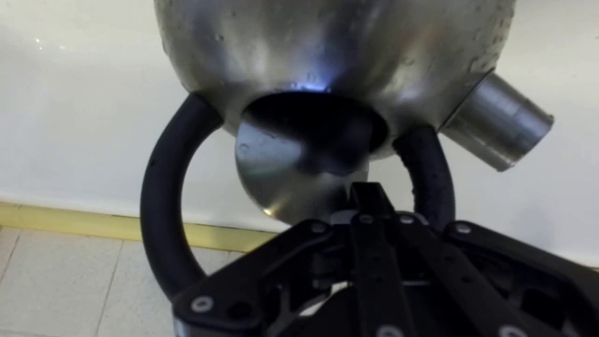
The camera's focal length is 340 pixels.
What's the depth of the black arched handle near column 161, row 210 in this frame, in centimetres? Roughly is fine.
14 centimetres
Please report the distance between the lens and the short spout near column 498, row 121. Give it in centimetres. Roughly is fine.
14 centimetres
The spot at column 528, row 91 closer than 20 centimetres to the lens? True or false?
false
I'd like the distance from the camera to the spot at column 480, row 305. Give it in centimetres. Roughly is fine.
8 centimetres
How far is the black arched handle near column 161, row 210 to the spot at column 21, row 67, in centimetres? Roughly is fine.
31 centimetres
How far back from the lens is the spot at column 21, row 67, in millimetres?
330 millimetres
